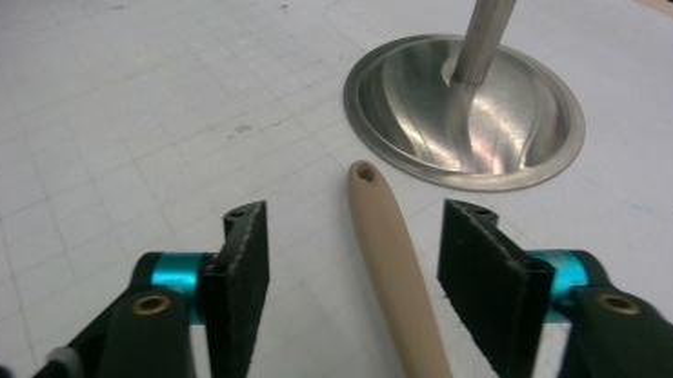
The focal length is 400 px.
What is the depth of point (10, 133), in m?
0.238
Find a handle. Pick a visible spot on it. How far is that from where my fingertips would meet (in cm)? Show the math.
Where the fingertips would meet: pixel (345, 240), depth ≈ 11.2 cm
Handle: pixel (377, 217), depth ≈ 18.2 cm
Ahead = object depth - fingertip depth = 18.2 - 11.2 = 7.0 cm
Right of the fingertips ≈ 2.0 cm
Down from the fingertips ≈ -0.7 cm
Total distance = √(ahead² + right² + down²) = √(7.0² + 2.0² + (-0.7)²) = 7.3 cm
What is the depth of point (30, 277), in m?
0.183
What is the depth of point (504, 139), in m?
0.223
